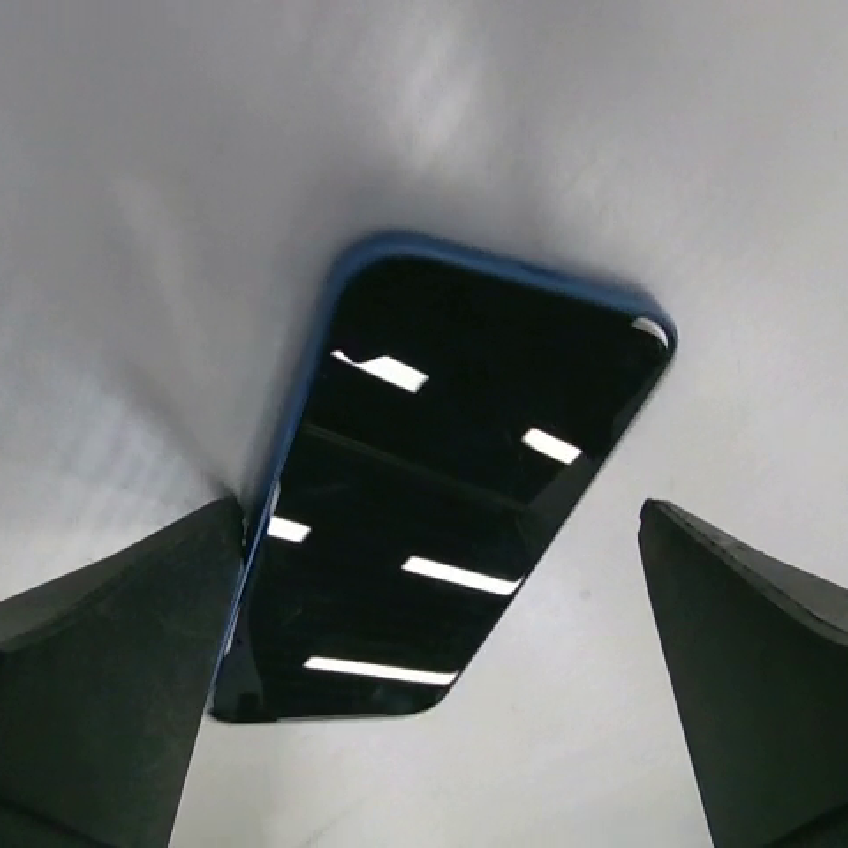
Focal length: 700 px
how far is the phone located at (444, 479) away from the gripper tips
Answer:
0.008 m
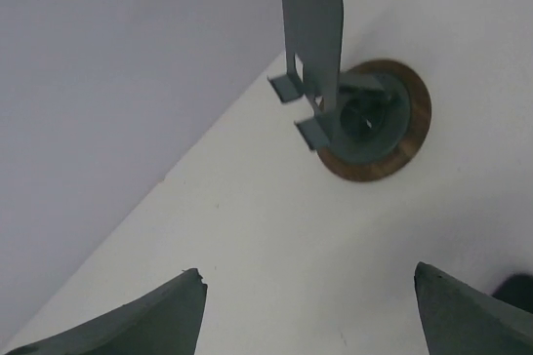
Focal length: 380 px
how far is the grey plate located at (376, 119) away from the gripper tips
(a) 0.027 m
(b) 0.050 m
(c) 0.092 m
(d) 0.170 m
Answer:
d
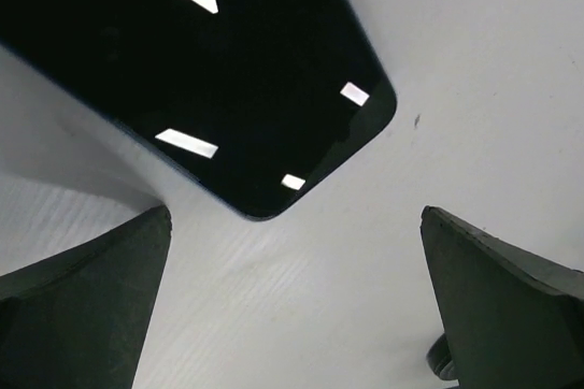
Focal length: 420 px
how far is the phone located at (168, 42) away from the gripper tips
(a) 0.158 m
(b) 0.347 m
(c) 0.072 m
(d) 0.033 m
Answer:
c
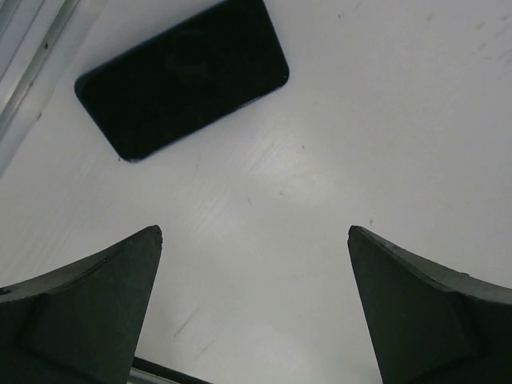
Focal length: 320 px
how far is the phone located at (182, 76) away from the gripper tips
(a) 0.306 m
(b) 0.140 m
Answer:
b
